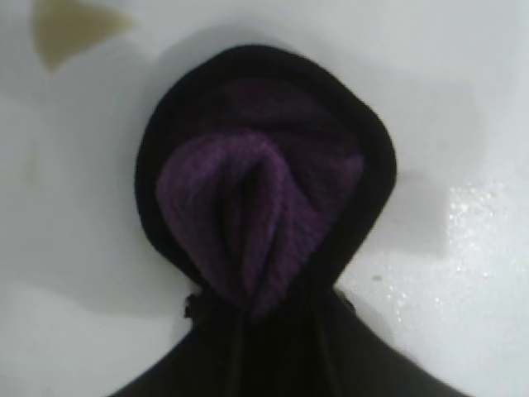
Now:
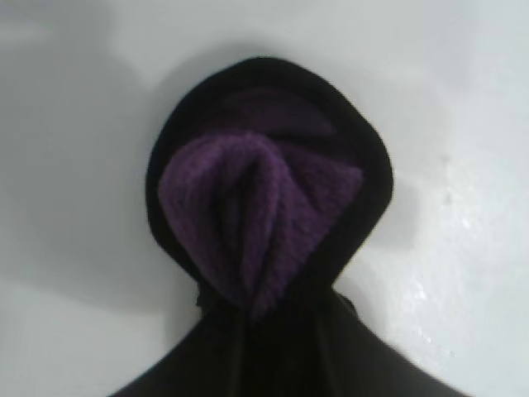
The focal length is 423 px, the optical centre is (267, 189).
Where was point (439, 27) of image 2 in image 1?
out of view
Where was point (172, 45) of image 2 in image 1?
[356, 32]
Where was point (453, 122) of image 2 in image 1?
out of view
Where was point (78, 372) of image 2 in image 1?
hidden
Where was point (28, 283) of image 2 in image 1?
[155, 271]
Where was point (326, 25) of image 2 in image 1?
out of view
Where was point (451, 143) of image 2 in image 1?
out of view
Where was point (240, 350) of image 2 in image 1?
on the gripper
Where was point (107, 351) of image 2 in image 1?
hidden
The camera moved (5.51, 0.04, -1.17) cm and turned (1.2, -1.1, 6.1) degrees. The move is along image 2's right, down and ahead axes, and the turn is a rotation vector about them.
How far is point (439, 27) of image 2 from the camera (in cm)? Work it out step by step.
In image 1: out of view, so can't triangulate
Depth ~ 14.1 cm
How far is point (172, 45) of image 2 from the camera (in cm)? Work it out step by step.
In image 1: (356, 32)
Lens distortion: small
Corrected for the turn = (356, 32) rotated by (-1.2, 1.1, -6.1) degrees = (347, 32)
Parallax in x = 347 - 172 = 175 px
Pixels from centre = 347 - 267 = 80 px
Depth = (focal length * move right - pixels from centre * move ahead) / parallax = (423 * 5.51 - 80 * (-1.17)) / 175 = (2330.73 - (-93.6)) / 175 = 2424.33 / 175 = 13.9 cm
